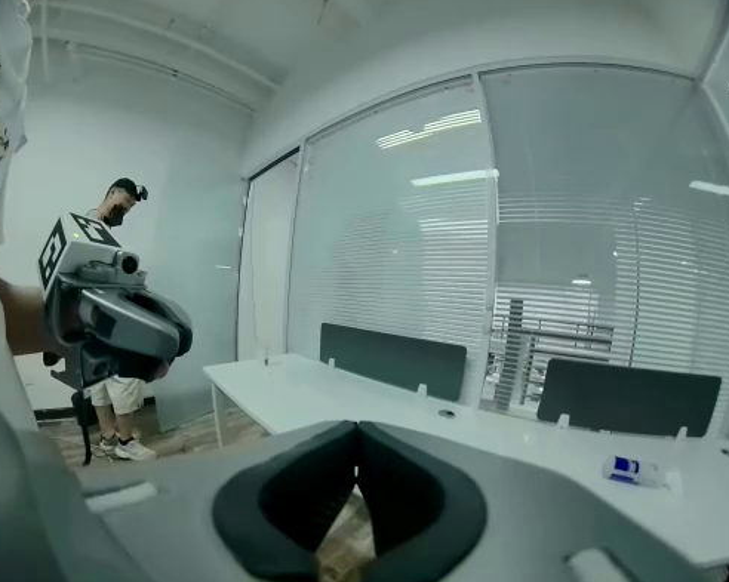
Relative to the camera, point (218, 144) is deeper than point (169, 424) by 0.59 metres.
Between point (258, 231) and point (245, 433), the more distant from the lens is point (258, 231).
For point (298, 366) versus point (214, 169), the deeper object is point (214, 169).
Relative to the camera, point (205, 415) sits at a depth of 1.54 metres.
